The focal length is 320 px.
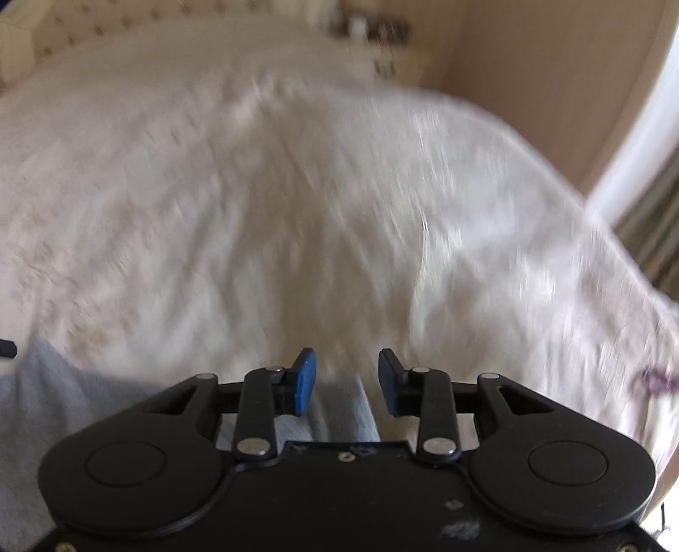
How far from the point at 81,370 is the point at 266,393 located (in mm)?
274

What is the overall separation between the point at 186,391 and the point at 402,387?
6.7 cm

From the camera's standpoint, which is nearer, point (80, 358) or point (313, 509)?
point (313, 509)

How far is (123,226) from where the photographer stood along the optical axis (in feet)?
1.079

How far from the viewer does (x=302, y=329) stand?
0.854ft

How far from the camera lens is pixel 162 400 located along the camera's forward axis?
73 millimetres

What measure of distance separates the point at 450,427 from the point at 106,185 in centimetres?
54.4

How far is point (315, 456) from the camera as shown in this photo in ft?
0.187

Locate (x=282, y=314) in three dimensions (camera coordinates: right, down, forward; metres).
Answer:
(-0.057, 0.024, 0.271)

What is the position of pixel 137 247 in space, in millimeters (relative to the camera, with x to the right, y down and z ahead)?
(-250, -47, 316)

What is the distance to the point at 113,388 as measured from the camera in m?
0.217

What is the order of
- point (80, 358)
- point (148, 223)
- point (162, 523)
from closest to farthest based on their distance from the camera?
1. point (162, 523)
2. point (80, 358)
3. point (148, 223)

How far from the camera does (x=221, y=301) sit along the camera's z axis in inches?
11.39

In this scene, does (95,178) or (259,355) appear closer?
(259,355)

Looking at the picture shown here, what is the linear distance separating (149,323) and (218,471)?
278mm

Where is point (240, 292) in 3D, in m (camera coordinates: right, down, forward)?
(-0.102, 0.005, 0.291)

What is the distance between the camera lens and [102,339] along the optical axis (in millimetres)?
244

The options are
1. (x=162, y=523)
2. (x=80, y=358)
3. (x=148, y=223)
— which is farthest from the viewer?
(x=148, y=223)

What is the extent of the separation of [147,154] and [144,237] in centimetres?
21.8

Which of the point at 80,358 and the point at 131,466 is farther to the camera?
the point at 80,358

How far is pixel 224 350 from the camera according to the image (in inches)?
10.27

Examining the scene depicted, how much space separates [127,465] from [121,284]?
0.319 meters

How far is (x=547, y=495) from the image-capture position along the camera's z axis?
1.51 inches
